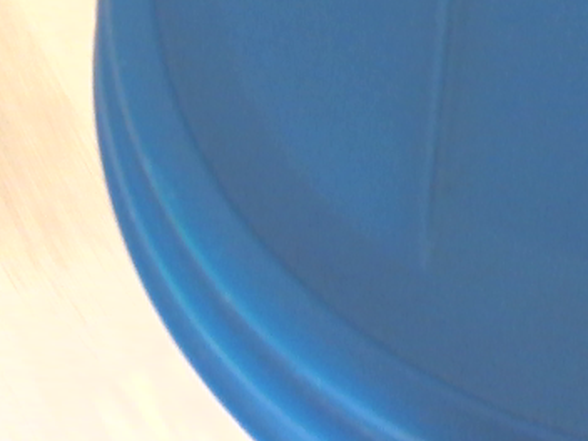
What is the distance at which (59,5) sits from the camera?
32.4 cm

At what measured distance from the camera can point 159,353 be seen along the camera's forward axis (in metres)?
0.37

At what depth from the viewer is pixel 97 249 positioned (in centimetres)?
35.1

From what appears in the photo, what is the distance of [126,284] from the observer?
356 mm

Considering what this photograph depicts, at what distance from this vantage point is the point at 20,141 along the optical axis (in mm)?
336

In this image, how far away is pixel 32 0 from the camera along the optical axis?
1.057 feet
